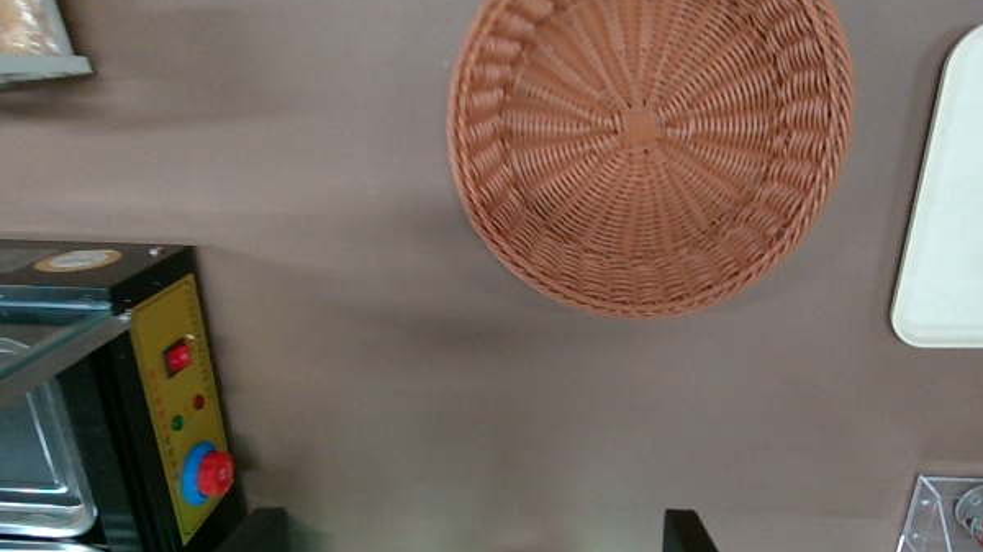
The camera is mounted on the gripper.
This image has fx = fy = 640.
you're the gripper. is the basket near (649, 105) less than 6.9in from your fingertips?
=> no
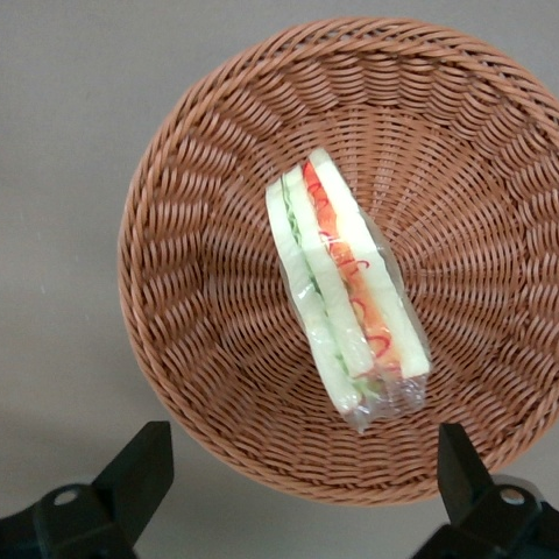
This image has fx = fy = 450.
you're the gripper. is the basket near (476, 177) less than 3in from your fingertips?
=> no
